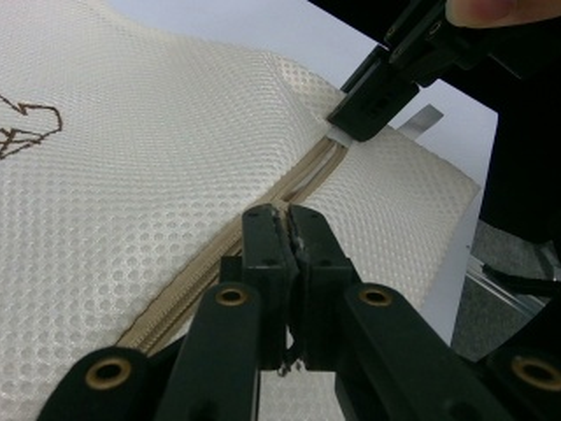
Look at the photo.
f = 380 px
Camera-to-spot at column 288, row 134 range? Answer in a sentence.
Answer:
The spot at column 288, row 134 has a depth from the camera of 19.8 cm.
Give me the direct distance from the spot at column 319, row 344 to the spot at column 11, row 214. Answer in a sentence.
Answer:
A straight line from the spot at column 319, row 344 to the spot at column 11, row 214 would be 15.4 cm long.
the depth at the spot at column 319, row 344? Answer in a sentence.
Answer:
From where the picture was taken, the spot at column 319, row 344 is about 7.9 cm away.
distance from camera to the spot at column 493, row 297? Answer in a sentence.
Answer:
Along the camera's viewing axis, the spot at column 493, row 297 is 123.0 cm out.
How far is the spot at column 288, row 134 located from the spot at column 493, row 297? Answer in a sentence.
Answer:
The distance of the spot at column 288, row 134 from the spot at column 493, row 297 is about 125.9 cm.
